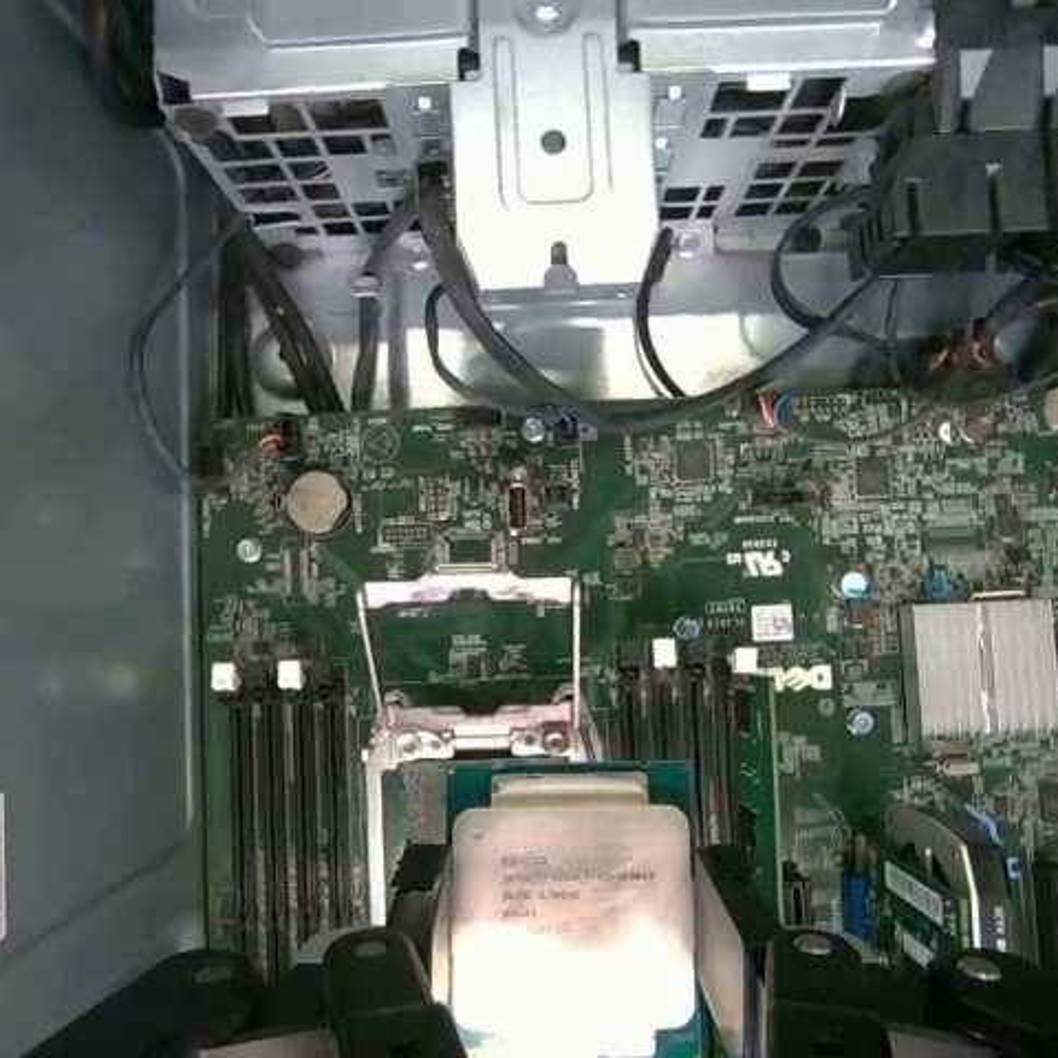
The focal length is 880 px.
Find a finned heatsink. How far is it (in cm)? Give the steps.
Location: (984, 668)
Edge pixels: (979, 600), (985, 736)
Size in pixels = sqrt((985 - 979)^2 + (736 - 600)^2) = 136 px
True size ≈ 4.2 cm
Distance = focal length * true size / size in pixels = 880 * 4.2 / 136 = 27.2 cm
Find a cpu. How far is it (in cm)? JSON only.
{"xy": [560, 893], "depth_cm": 15.5}
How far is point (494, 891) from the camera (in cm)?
15.5
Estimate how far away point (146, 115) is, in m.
0.25
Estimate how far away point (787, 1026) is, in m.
0.09
